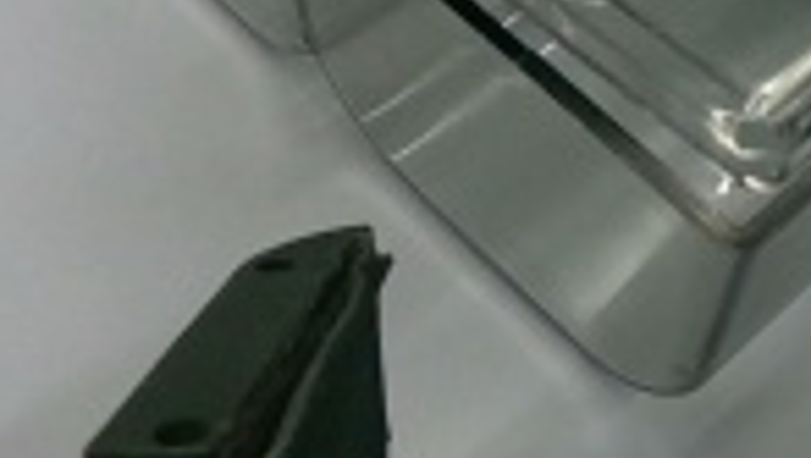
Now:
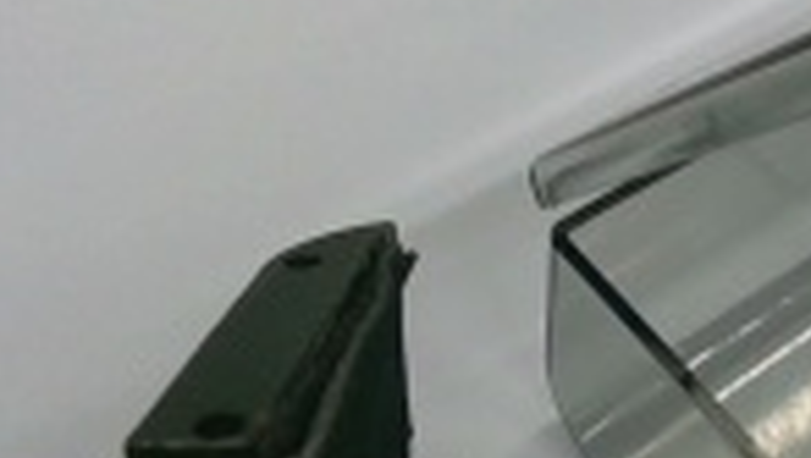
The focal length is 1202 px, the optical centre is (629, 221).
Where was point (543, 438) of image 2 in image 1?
out of view
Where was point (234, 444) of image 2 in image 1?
on the gripper
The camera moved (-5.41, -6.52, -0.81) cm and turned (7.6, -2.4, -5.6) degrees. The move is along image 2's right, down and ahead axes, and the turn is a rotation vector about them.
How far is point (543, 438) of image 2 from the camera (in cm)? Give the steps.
Match in image 1: out of view, so can't triangulate
Depth ≈ 18.1 cm
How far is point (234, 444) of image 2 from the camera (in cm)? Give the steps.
Match in image 1: it moves with the camera, so can't triangulate
Depth ≈ 6.9 cm
